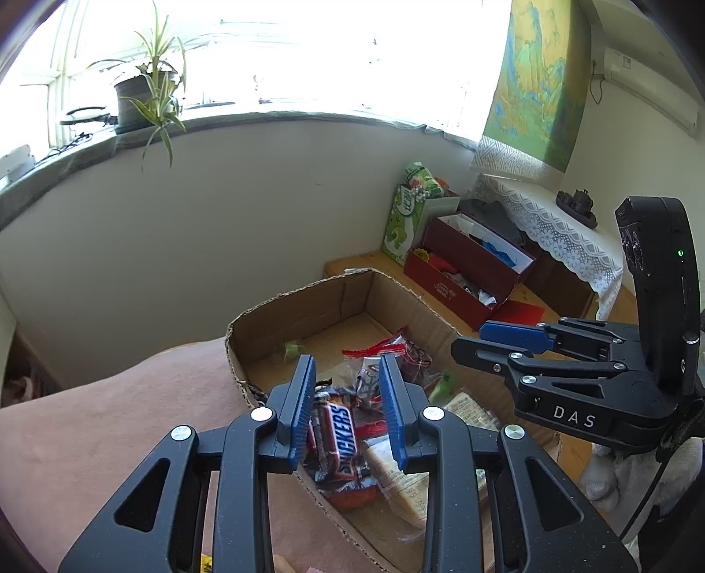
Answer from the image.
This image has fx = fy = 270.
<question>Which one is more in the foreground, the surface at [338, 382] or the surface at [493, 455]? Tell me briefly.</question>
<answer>Should be the surface at [493, 455].</answer>
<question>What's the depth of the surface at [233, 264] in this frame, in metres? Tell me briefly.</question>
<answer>The camera is 0.637 m from the surface at [233, 264].</answer>
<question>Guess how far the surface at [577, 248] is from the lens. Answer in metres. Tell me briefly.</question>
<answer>Its depth is about 0.680 m.</answer>
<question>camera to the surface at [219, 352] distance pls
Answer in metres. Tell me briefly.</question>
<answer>The surface at [219, 352] sits about 0.248 m away.</answer>
